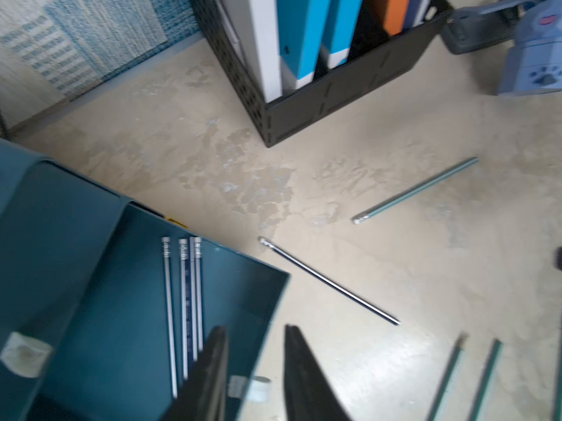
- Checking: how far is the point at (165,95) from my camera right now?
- I'd say 347 mm.
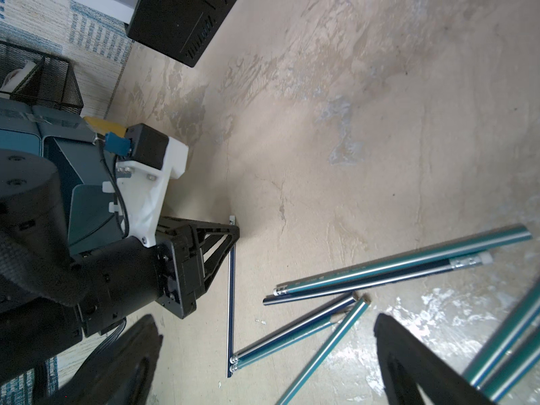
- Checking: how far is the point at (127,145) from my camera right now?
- I'd say 176 mm.
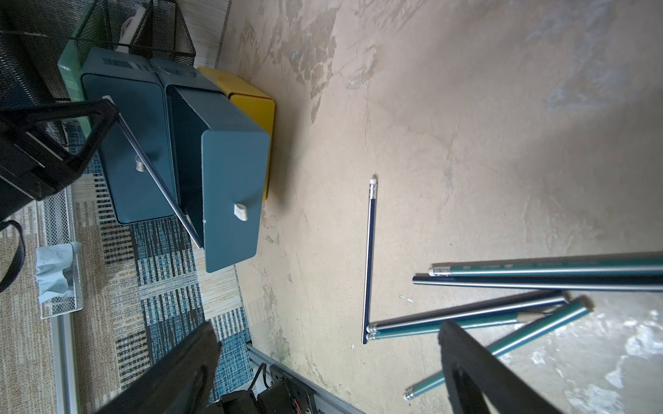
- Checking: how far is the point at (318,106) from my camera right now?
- I'd say 300 mm.
